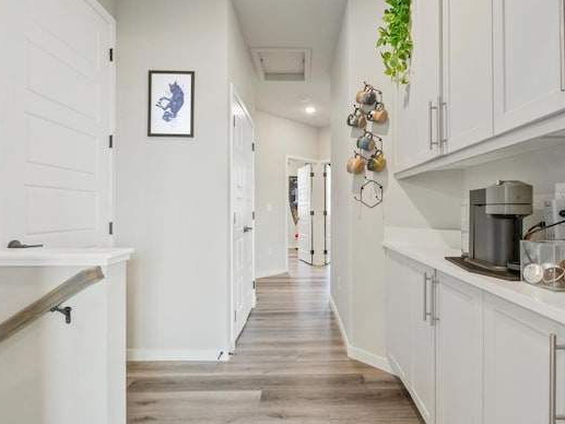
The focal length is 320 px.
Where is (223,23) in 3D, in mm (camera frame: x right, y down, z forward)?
(-459, -1494, 2604)

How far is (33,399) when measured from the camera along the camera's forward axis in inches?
55.6

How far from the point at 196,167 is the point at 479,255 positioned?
2.06 metres

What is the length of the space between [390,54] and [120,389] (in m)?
2.40

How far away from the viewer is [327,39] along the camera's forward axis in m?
3.33

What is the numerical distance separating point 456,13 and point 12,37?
2095 mm

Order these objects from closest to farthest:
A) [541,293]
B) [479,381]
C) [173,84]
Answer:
[541,293] < [479,381] < [173,84]

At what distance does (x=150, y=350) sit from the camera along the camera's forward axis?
2597 mm

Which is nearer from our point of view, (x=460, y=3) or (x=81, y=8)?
(x=460, y=3)

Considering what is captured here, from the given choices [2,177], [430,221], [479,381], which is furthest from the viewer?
[430,221]

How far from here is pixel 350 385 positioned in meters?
2.10

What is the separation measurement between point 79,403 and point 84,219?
1235 mm

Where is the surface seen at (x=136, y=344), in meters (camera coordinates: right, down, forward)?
(-1.13, 1.03, 2.60)

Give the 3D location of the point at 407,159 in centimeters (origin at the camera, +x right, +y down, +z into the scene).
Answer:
(79, -33, 200)

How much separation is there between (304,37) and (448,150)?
2.44m

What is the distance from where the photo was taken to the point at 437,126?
157 centimetres

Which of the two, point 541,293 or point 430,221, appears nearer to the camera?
point 541,293

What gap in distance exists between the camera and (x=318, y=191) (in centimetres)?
651

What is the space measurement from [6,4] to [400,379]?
295 cm

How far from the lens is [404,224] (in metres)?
2.25

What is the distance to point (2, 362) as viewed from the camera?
141 cm

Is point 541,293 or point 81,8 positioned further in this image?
point 81,8

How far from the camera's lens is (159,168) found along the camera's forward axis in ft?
8.56
